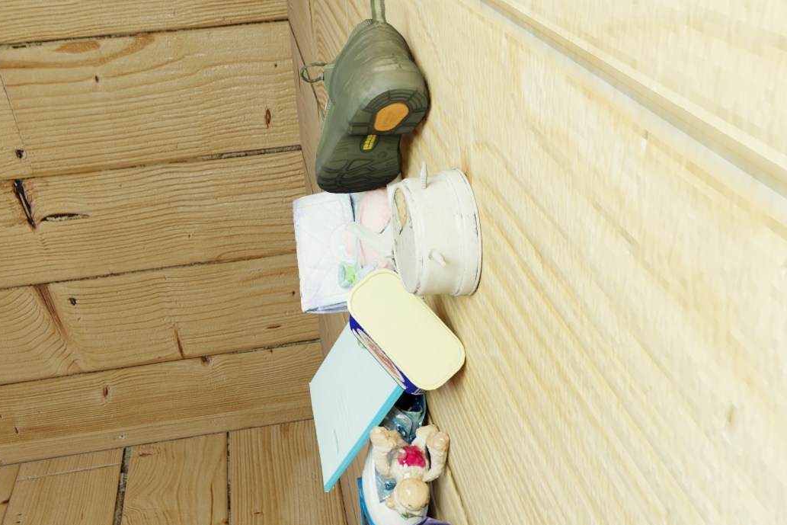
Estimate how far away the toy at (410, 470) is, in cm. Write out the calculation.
Opposite edges: (422, 426), (422, 516)
True span ≈ 9.7 cm
Apparent span = 516 − 426 = 90 px
Focal length ≈ 700 px
Depth = focal length × true span / apparent span = 700 × 9.7 / 90 = 75.4 cm
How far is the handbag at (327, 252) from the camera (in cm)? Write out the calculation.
Opposite edges: (327, 192), (324, 313)
True span ≈ 16.3 cm
Apparent span = √((327 − 324)² + (313 − 192)²) = 121 px
Depth = focal length × true span / apparent span = 700 × 16.3 / 121 = 94.3 cm
